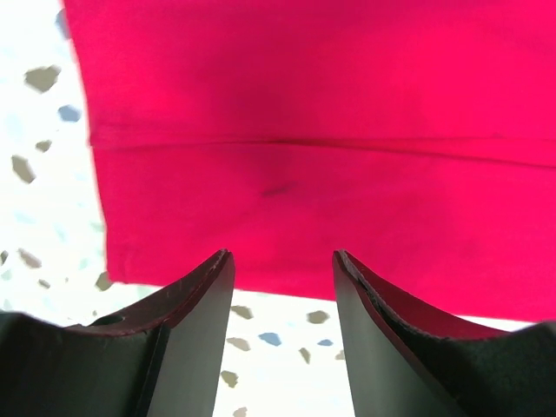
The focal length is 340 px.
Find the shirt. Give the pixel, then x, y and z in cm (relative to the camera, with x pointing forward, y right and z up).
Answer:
[304,130], at (20.5, 1.2, 5.0)

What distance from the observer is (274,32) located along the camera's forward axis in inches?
7.42

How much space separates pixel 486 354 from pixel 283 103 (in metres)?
0.18

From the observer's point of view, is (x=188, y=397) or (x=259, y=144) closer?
(x=188, y=397)

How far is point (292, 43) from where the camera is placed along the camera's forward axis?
7.44 inches

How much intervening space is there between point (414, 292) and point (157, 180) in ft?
0.62

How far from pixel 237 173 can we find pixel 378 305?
15.2 centimetres

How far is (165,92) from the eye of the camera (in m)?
0.21

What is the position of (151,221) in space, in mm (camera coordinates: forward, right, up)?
(239, -93, -5)

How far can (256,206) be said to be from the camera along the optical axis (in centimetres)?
22.5

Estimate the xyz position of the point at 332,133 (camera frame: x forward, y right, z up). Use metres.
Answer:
(0.203, 0.028, 0.048)

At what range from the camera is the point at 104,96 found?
212 millimetres

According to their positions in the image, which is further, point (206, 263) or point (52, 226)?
point (52, 226)

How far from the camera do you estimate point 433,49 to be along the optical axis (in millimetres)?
182

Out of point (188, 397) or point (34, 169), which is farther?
point (34, 169)

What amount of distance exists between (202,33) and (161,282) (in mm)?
174

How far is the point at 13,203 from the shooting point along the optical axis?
248 mm

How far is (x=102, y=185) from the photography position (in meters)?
0.23
